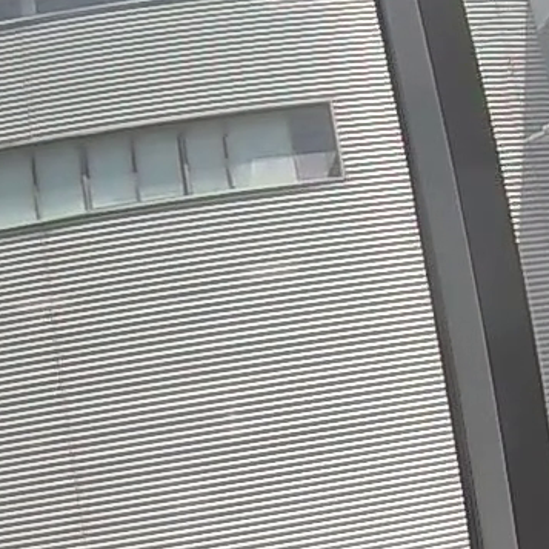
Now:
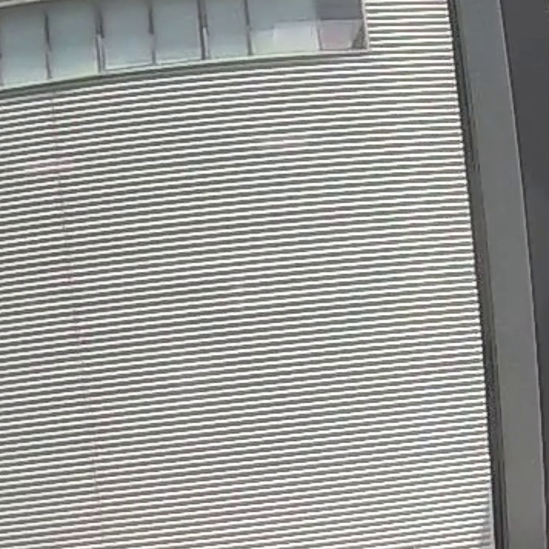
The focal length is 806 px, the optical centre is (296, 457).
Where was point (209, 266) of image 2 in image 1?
[197, 395]
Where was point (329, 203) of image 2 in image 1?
[305, 332]
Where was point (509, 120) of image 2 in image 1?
[464, 247]
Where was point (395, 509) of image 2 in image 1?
out of view
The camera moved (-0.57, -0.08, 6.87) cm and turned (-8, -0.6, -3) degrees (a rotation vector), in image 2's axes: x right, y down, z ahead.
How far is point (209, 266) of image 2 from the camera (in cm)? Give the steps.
Same point in image 1: (197, 395)
Lens distortion: small
With the camera's turn undone = (197, 395) rotated by (8, 0.6, 3) degrees = (210, 275)
Disparity in y = 275 − 266 = 9 px, too small to triangulate
Depth by eye ≈ 95.1 cm
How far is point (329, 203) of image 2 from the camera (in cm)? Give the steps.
Same point in image 1: (305, 332)
Lens distortion: too large to triangulate
Depth by eye ≈ 94.6 cm
